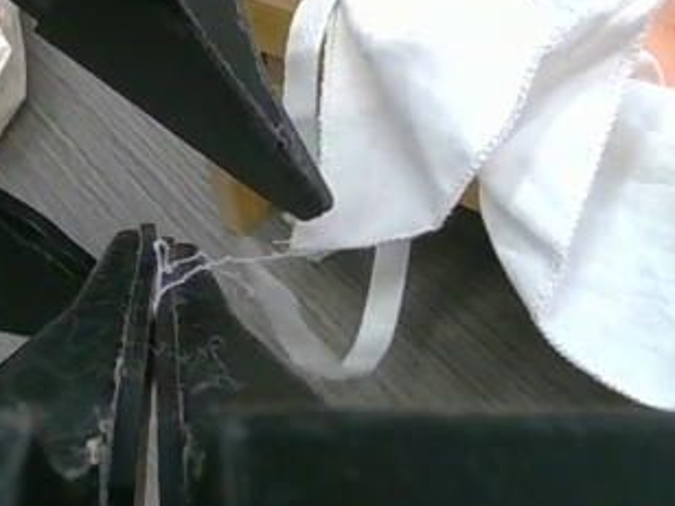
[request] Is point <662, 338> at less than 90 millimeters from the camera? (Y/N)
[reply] N
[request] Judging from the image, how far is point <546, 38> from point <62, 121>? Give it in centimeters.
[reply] about 24.6 centimeters
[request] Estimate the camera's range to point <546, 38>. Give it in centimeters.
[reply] about 18.3 centimeters
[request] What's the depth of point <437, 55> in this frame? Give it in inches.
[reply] about 7.6 inches
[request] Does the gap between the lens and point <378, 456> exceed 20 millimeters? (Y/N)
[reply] Y
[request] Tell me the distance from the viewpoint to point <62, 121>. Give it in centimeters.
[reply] about 37.6 centimeters
